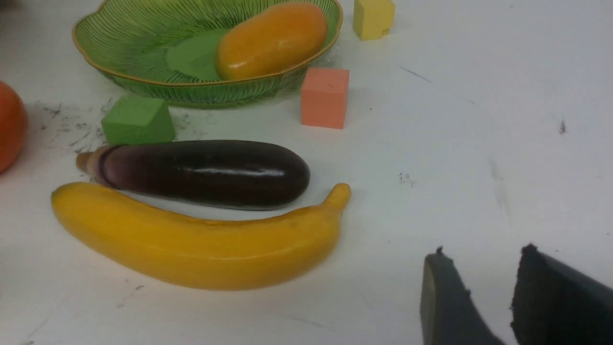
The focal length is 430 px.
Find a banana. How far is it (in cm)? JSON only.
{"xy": [197, 253], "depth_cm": 23.0}
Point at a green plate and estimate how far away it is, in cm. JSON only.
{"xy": [145, 40], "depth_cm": 45.1}
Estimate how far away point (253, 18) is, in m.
0.378
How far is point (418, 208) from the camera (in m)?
0.297
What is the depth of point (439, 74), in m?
0.420
